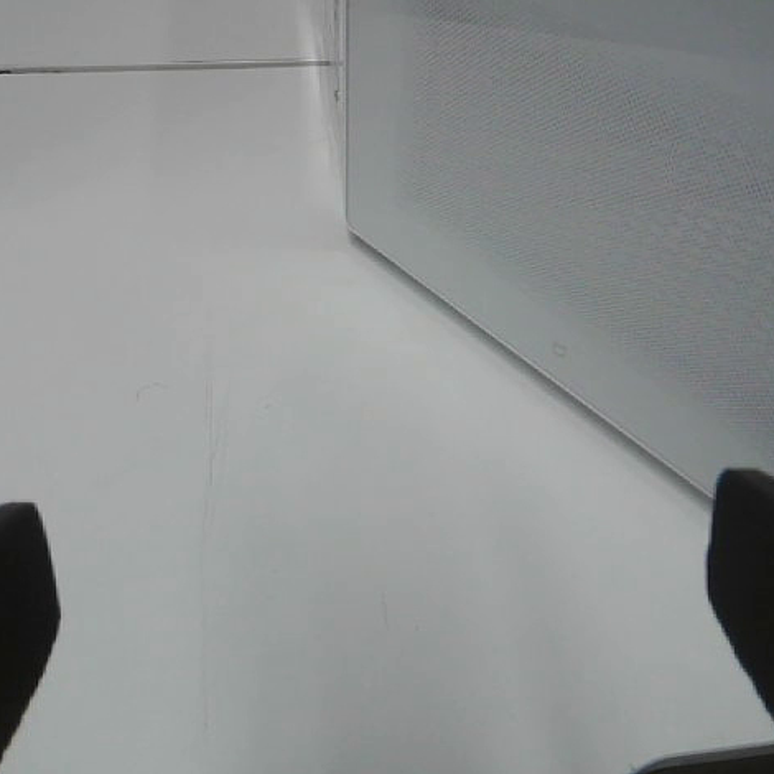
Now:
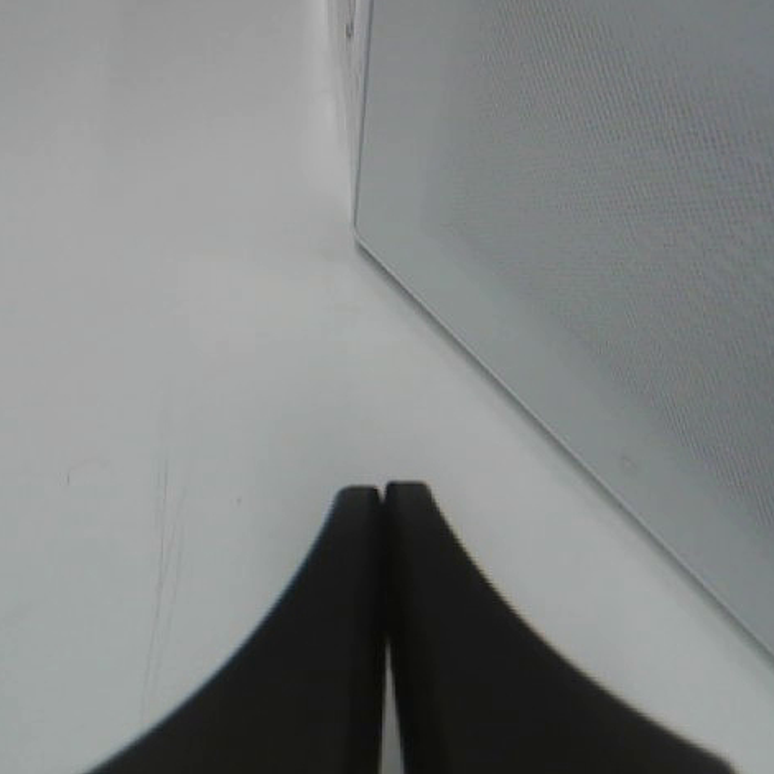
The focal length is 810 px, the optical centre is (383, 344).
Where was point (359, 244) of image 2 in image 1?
[351, 233]
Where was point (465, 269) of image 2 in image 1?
[428, 228]
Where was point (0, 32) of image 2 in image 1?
[69, 112]
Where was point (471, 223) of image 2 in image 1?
[428, 187]
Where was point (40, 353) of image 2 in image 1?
[110, 318]
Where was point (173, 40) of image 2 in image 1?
[201, 111]
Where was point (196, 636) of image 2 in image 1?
[239, 494]
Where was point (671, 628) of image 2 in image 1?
[604, 477]
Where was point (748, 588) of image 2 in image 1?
[657, 434]
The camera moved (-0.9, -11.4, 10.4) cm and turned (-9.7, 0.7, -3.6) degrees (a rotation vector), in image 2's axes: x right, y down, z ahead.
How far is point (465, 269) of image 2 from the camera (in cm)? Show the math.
In image 1: (428, 228)
Lens distortion: small
With the camera's turn undone = (428, 228) rotated by (9.7, -0.7, 3.6) degrees = (432, 86)
Disparity in y = 86 - 269 = -183 px
Pixels from centre = 86 - 344 = -258 px
Depth = (focal length · move down - pixels from centre · move ahead) / disparity = (810 · (-11.4) - (-258) · 10.4) / (-183) = (-9234 - (-2683.2)) / (-183) = -6550.8 / (-183) = 35.8 cm
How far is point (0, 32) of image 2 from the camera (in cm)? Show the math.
In image 1: (69, 112)
Lens distortion: small
With the camera's turn undone = (69, 112) rotated by (9.7, -0.7, 3.6) degrees = (56, -69)
Disparity in y = -69 - 32 = -101 px
Pixels from centre = -69 - 344 = -413 px
Depth = (focal length · move down - pixels from centre · move ahead) / disparity = (810 · (-11.4) - (-413) · 10.4) / (-101) = (-9234 - (-4295.2)) / (-101) = -4938.8 / (-101) = 48.9 cm
